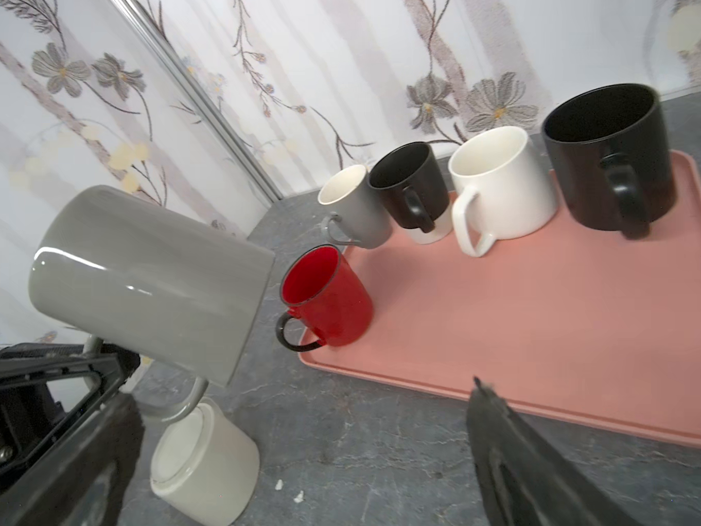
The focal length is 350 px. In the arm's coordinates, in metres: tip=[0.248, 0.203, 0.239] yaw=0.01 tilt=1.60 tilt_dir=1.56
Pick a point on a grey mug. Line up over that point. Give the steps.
Grey mug: pixel (147, 280)
Going straight down, the gripper lands: below the picture
Gap right in the picture ≈ -0.075 m
Gap up in the picture ≈ 0.087 m
Picture right, in the arm's axes = (cos(yaw), sin(yaw)) = (cos(0.01), sin(0.01)) = (1.000, 0.010)
Picture up, in the arm's axes = (-sin(yaw), cos(yaw)) = (-0.010, 1.000)
Move = gap right · picture right + gap up · picture up = -0.075 · (1.000, 0.010) + 0.087 · (-0.010, 1.000) = (-0.076, 0.086) m
New position = tip + move = (0.248, 0.203) + (-0.076, 0.086) = (0.172, 0.289) m
Length of the move = √((-0.076)² + 0.086²) = 0.115 m
Lined up before the move (within 0.02 m)? 0.115 ≥ 0.02, so no
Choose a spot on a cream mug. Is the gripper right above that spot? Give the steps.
Cream mug: pixel (204, 463)
Going straight down, the gripper lands: below the picture
Gap right in the picture ≈ -0.224 m
Gap up in the picture ≈ 0.143 m
Picture right, in the arm's axes = (cos(yaw), sin(yaw)) = (cos(0.01), sin(0.01)) = (1.000, 0.010)
Picture up, in the arm's axes = (-sin(yaw), cos(yaw)) = (-0.010, 1.000)
Move = gap right · picture right + gap up · picture up = -0.224 · (1.000, 0.010) + 0.143 · (-0.010, 1.000) = (-0.225, 0.141) m
New position = tip + move = (0.248, 0.203) + (-0.225, 0.141) = (0.023, 0.344) m
Length of the move = √((-0.225)² + 0.141²) = 0.266 m
Lined up (within 0.02 m)? 0.266 ≥ 0.02, so no
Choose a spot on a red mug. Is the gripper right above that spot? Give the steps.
Red mug: pixel (326, 297)
Going straight down, the gripper lands: below the picture
Gap right in the picture ≈ -0.066 m
Gap up in the picture ≈ 0.247 m
Picture right, in the arm's axes = (cos(yaw), sin(yaw)) = (cos(0.01), sin(0.01)) = (1.000, 0.010)
Picture up, in the arm's axes = (-sin(yaw), cos(yaw)) = (-0.010, 1.000)
Move = gap right · picture right + gap up · picture up = -0.066 · (1.000, 0.010) + 0.247 · (-0.010, 1.000) = (-0.068, 0.246) m
New position = tip + move = (0.248, 0.203) + (-0.068, 0.246) = (0.180, 0.449) m
Length of the move = √((-0.068)² + 0.246²) = 0.255 m
Lined up (within 0.02 m)? 0.255 ≥ 0.02, so no
